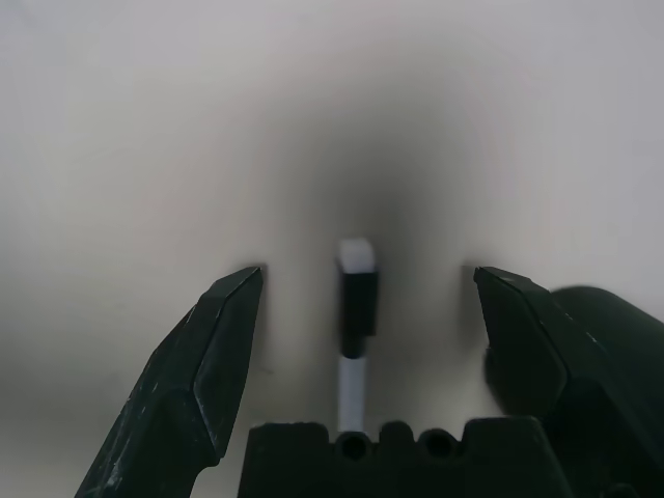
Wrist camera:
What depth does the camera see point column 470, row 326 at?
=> Looks like 14.6 cm.
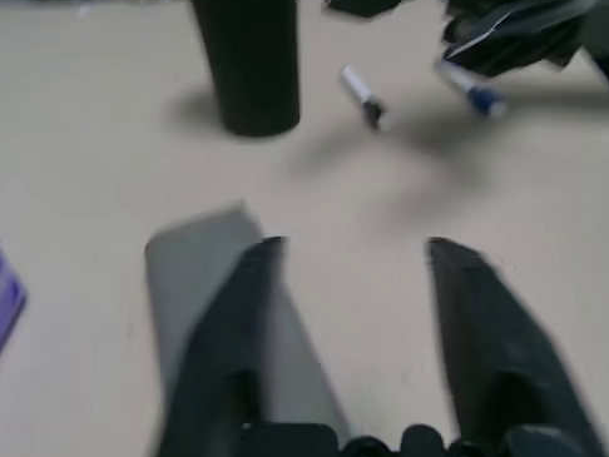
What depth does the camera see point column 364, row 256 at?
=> Looks like 26.1 cm.
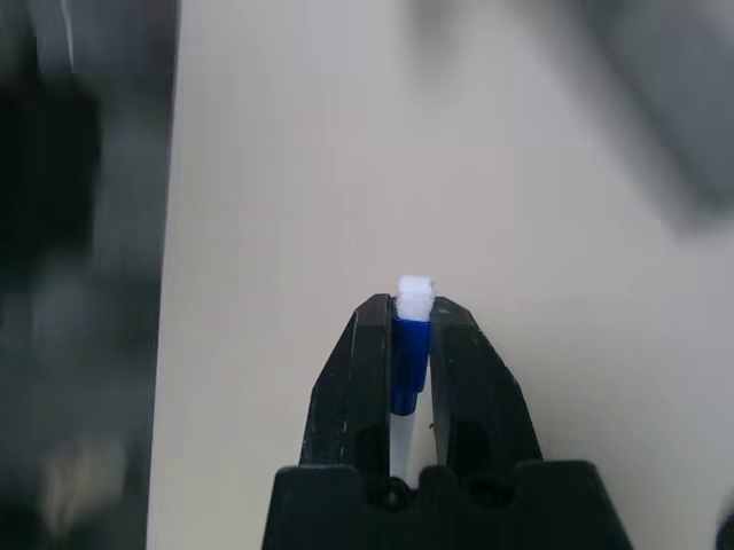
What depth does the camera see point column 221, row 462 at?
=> Looks like 20.0 cm.
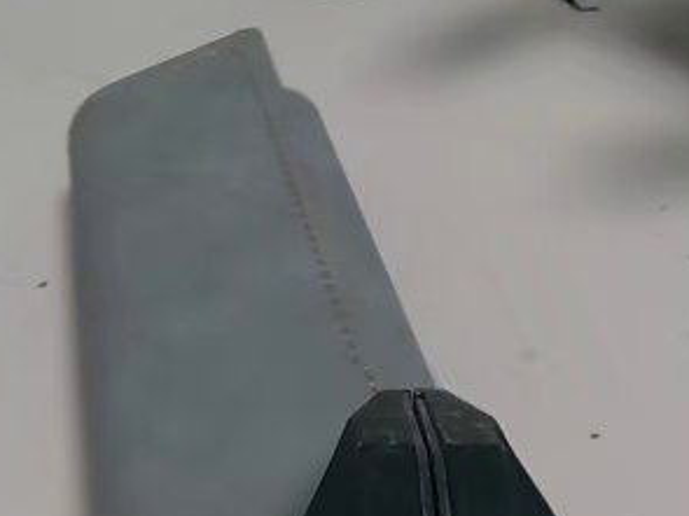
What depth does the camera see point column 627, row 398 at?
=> Looks like 19.2 cm.
